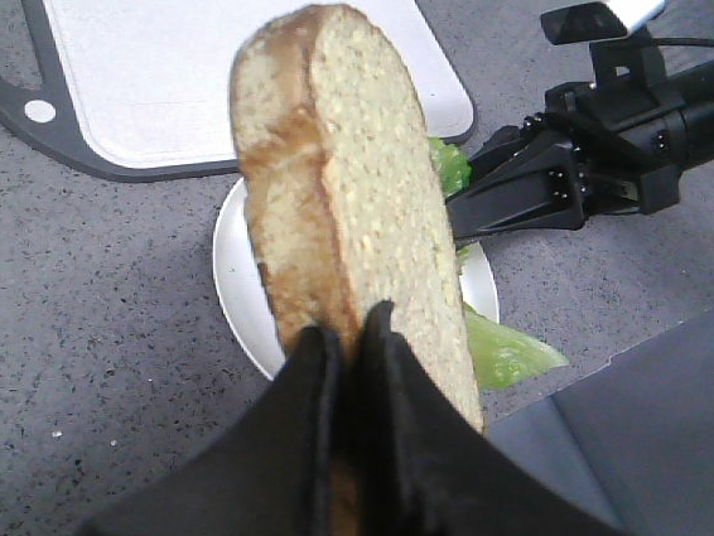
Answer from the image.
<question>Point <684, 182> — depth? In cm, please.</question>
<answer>59.7 cm</answer>
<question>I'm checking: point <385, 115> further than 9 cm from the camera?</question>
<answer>yes</answer>
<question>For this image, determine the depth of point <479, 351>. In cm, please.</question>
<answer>33.5 cm</answer>
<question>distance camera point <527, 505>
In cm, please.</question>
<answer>6.7 cm</answer>
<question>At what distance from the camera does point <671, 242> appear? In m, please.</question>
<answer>0.542 m</answer>
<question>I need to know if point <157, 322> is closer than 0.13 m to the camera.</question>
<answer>no</answer>
